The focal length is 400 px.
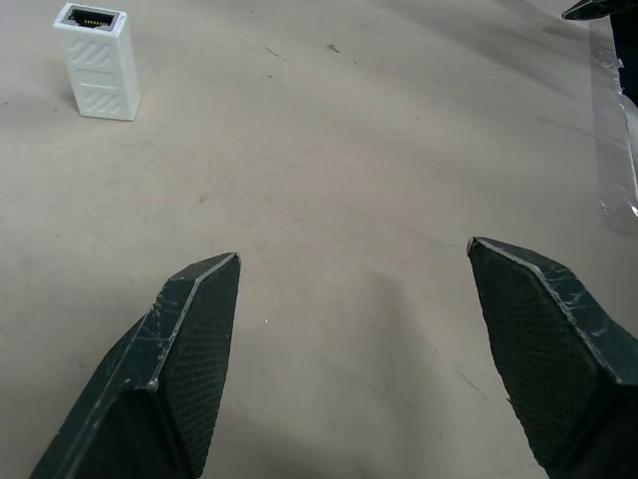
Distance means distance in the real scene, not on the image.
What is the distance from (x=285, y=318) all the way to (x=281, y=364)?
14mm

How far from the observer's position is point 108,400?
0.06m

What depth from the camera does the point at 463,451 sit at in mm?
98

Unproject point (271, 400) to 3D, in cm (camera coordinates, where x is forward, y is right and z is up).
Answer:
(9.7, -1.2, -4.0)

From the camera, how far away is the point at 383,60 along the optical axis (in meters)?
0.21

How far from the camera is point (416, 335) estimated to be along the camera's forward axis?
0.12 meters

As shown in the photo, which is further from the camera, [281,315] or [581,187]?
[581,187]

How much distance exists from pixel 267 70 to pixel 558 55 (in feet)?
0.69

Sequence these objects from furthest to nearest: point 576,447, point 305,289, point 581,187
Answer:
point 581,187 > point 305,289 > point 576,447

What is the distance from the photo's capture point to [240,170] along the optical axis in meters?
0.15

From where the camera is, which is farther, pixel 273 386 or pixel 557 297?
pixel 273 386

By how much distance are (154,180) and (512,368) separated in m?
0.12

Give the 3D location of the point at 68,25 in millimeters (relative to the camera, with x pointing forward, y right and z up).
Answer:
(126, -81, 70)

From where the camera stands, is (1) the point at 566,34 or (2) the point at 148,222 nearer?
(2) the point at 148,222

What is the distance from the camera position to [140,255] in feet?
0.38

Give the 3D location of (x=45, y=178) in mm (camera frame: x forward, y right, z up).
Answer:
(128, -90, 21)

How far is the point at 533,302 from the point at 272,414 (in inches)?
2.52

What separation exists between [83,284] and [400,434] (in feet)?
0.31

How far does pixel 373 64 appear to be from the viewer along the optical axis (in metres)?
0.21

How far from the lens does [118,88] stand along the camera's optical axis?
0.14 meters

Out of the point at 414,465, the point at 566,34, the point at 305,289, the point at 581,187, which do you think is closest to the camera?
the point at 414,465

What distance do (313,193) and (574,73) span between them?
0.720ft

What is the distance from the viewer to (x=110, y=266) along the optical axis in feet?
0.37
